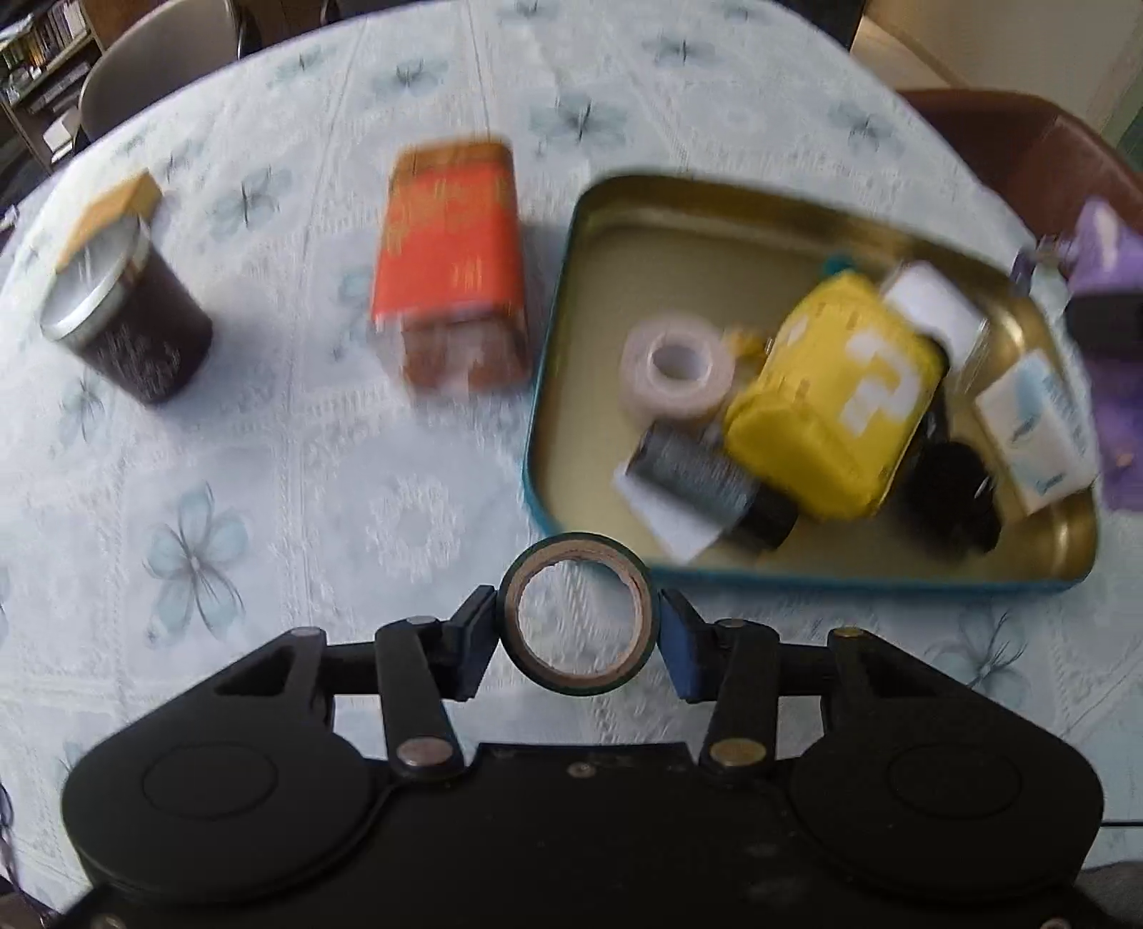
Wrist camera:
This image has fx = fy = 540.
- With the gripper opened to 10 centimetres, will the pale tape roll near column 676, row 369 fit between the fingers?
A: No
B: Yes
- B
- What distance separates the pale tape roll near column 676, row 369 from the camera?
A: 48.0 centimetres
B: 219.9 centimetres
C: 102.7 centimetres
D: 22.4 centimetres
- D
